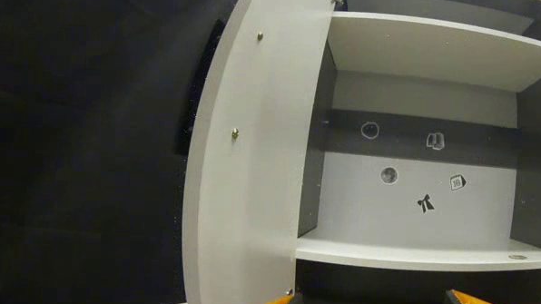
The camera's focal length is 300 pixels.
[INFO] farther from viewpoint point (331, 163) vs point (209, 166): Point (331, 163).
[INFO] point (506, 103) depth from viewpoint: 514 mm.
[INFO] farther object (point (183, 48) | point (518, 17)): Point (183, 48).
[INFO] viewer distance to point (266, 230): 281 mm.
